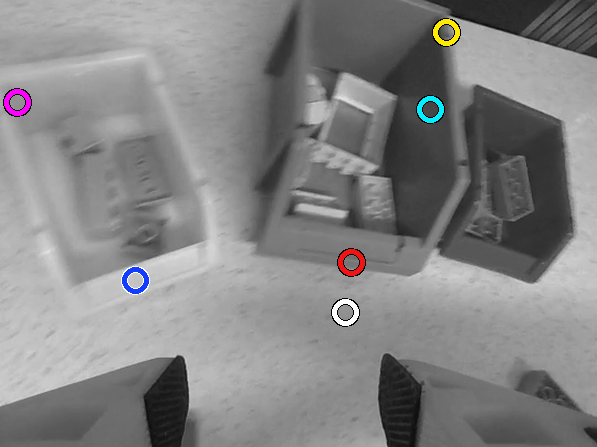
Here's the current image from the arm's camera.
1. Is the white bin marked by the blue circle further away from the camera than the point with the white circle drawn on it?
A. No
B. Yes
A
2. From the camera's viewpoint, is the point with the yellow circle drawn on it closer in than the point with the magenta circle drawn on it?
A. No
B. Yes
A
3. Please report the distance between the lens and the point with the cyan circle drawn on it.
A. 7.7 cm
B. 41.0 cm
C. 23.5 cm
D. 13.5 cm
B
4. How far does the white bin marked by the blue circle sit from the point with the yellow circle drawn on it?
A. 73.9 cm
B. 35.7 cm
B
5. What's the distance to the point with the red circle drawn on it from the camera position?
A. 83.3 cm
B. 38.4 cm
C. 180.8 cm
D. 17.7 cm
B
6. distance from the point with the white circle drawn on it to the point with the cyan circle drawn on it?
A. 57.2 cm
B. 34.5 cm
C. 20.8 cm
C
